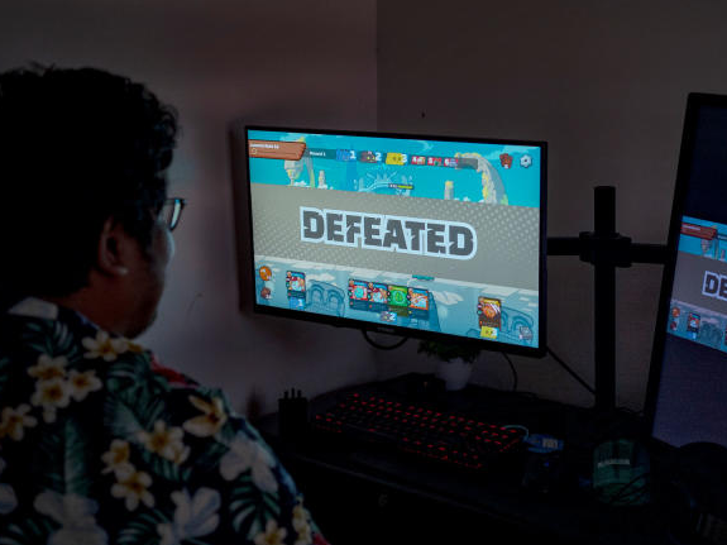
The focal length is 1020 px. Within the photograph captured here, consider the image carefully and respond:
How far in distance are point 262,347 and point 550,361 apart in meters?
0.61

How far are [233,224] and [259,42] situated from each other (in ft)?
1.23

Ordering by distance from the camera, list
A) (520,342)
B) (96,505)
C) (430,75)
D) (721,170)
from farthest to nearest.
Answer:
1. (430,75)
2. (520,342)
3. (721,170)
4. (96,505)

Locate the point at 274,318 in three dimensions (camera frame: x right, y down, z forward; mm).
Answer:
(-191, 98, 2210)

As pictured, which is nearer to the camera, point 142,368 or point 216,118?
point 142,368

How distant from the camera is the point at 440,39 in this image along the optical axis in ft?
7.29

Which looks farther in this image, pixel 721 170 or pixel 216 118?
pixel 216 118

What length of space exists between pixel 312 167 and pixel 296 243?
6.4 inches

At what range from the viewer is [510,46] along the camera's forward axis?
2118mm

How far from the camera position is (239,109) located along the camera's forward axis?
6.78 ft

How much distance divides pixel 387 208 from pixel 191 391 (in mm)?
876

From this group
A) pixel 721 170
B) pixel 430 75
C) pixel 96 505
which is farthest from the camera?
pixel 430 75

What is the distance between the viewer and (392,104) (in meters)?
2.34

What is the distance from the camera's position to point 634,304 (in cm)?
203

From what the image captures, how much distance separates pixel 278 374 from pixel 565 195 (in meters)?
0.72

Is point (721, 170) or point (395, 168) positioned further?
point (395, 168)

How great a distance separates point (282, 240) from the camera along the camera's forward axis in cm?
205

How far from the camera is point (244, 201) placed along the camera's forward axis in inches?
83.4

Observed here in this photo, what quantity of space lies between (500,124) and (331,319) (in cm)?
55

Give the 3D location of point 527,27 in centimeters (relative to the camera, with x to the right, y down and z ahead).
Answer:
(34, -50, 208)

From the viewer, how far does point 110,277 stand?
49.4 inches

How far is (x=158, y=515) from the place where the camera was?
107 centimetres

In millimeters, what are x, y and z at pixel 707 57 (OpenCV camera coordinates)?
(624, -390, 1848)
